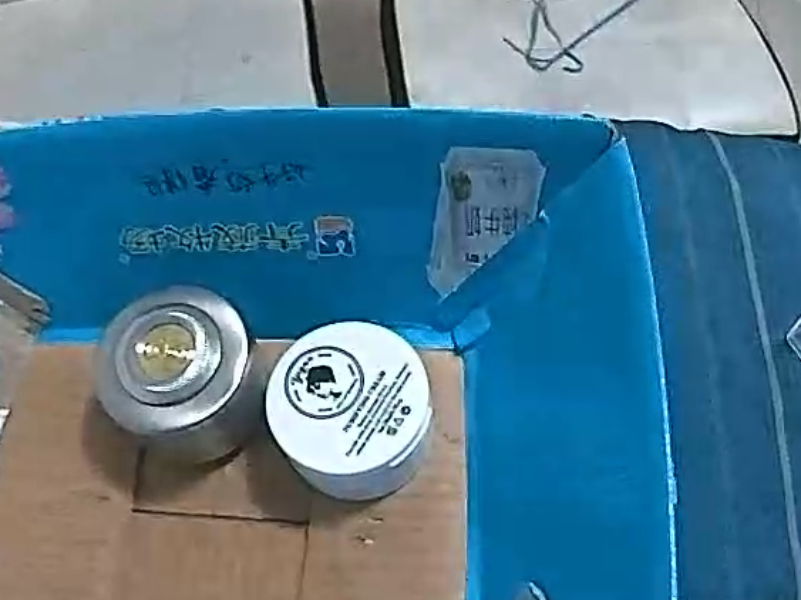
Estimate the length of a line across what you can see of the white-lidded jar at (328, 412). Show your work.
Physical size ≈ 7.0 cm
Opposite edges: (263, 412), (433, 412)
Size in the image = 433 - 263 = 170 px
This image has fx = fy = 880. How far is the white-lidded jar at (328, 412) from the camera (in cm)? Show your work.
Distance from the camera = focal length · physical size / size in the image = 880 · 7.0 / 170 = 36.2 cm
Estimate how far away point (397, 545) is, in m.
0.375
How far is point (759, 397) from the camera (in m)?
0.380
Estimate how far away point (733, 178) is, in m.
0.422
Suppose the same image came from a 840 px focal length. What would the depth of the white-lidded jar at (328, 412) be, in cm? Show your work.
Distance from the camera = focal length · physical size / size in the image = 840 · 7.0 / 170 = 34.6 cm
